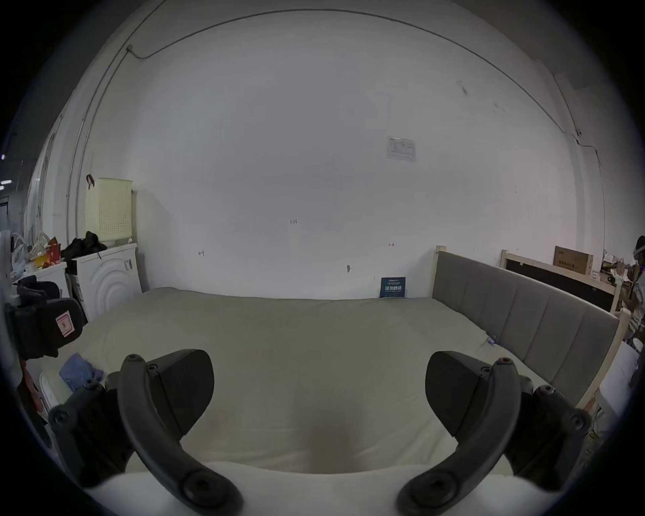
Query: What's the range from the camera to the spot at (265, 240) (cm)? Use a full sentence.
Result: Measured from the camera, the spot at (265, 240) is 111.2 centimetres away.
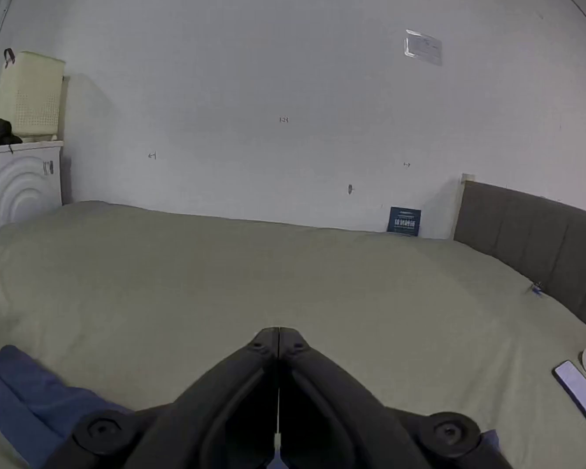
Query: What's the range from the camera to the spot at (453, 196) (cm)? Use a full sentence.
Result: Measured from the camera, the spot at (453, 196) is 113.2 centimetres away.
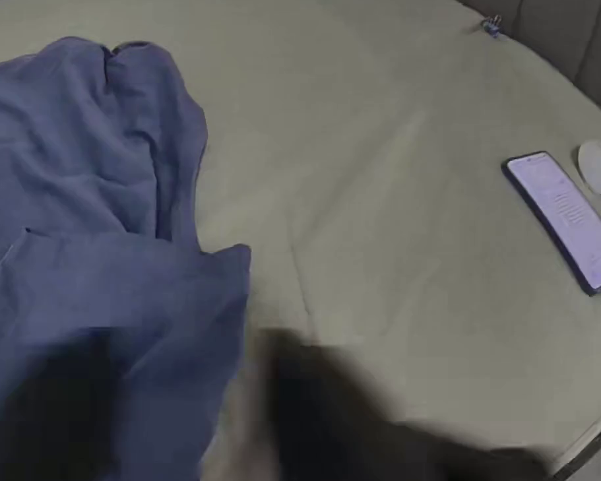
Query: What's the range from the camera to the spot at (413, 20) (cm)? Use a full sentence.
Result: Measured from the camera, the spot at (413, 20) is 55.4 centimetres away.
